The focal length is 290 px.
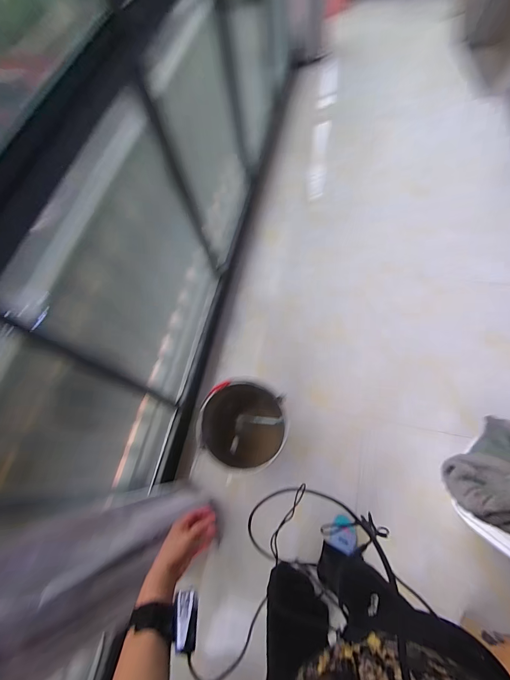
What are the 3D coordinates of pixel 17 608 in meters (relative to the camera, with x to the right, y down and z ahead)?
(-0.315, 0.358, 0.390)

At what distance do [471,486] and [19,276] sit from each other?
0.843 metres

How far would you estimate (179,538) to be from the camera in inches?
20.68

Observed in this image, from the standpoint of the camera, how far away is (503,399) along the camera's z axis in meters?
1.256

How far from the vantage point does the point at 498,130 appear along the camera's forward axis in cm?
178.9

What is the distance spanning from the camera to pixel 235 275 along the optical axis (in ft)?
5.302

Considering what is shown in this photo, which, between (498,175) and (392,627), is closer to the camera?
(392,627)

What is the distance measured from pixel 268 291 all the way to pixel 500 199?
5.317ft

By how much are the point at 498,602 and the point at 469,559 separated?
11.8 centimetres

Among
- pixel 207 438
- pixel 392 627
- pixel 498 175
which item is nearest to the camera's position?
pixel 392 627

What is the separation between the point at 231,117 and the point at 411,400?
5.073 ft

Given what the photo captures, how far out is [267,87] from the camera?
5.847 ft

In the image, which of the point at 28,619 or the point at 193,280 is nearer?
the point at 28,619

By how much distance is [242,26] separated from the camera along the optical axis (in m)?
1.317

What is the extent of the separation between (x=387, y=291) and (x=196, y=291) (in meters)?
1.065

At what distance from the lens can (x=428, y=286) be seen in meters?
1.622

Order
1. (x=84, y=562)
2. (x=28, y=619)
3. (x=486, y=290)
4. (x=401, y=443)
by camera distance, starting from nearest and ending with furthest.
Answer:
(x=28, y=619) → (x=84, y=562) → (x=401, y=443) → (x=486, y=290)

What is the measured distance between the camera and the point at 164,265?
122.6cm

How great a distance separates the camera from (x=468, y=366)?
53.36 inches

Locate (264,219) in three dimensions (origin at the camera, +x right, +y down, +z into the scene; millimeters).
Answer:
(76, -959, 2341)

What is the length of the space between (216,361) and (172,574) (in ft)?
3.440

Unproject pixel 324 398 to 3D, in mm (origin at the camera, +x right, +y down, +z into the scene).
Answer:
(312, 265, 1323)

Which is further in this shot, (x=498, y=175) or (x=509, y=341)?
(x=498, y=175)
